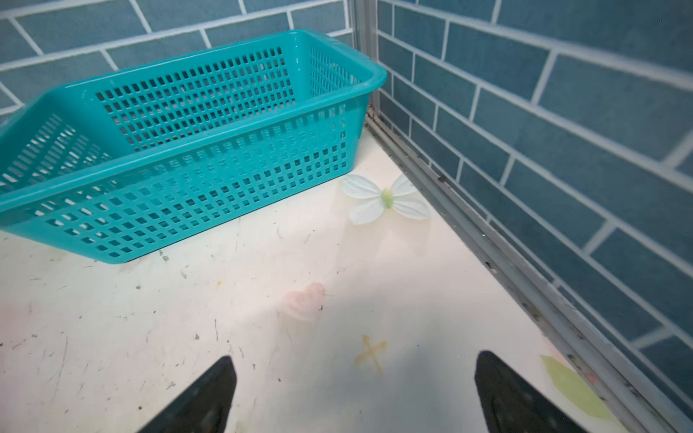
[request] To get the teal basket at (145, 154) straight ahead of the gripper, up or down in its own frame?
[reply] Up.
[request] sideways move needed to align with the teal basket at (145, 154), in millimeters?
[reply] 145 mm left.
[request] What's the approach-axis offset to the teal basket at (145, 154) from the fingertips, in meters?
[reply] 0.116 m.
